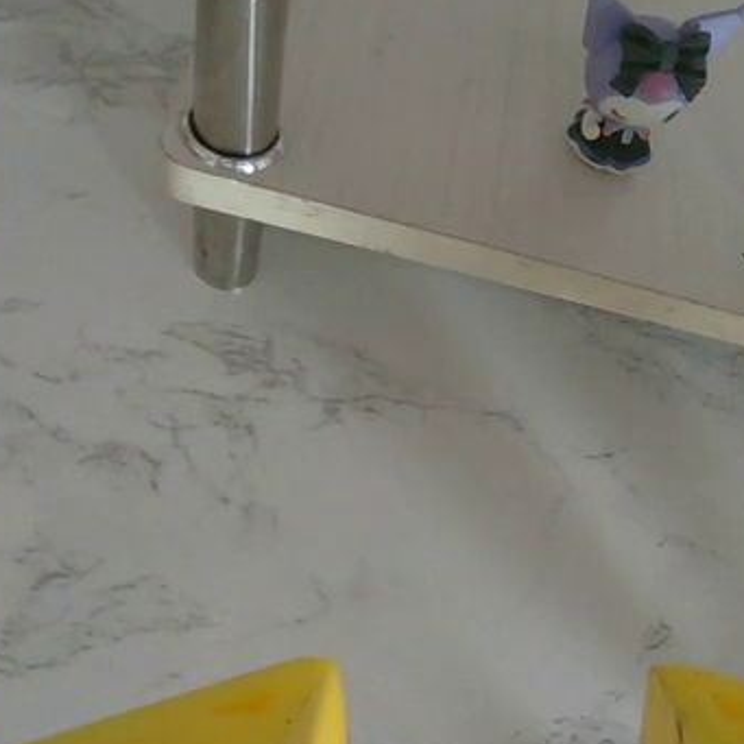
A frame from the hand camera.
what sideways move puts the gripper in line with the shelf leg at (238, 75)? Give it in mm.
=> 73 millimeters left, more or less.
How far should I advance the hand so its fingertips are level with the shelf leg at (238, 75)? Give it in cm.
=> 18.3 centimeters or so.
